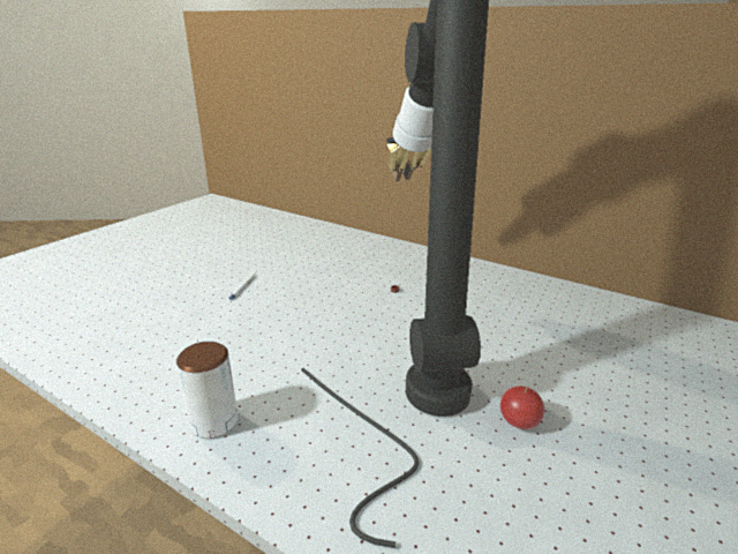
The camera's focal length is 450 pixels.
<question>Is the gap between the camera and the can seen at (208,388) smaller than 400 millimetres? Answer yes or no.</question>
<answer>no</answer>
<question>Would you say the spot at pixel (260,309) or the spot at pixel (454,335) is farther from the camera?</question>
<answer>the spot at pixel (260,309)</answer>
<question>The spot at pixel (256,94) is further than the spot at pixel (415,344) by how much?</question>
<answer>670 millimetres</answer>
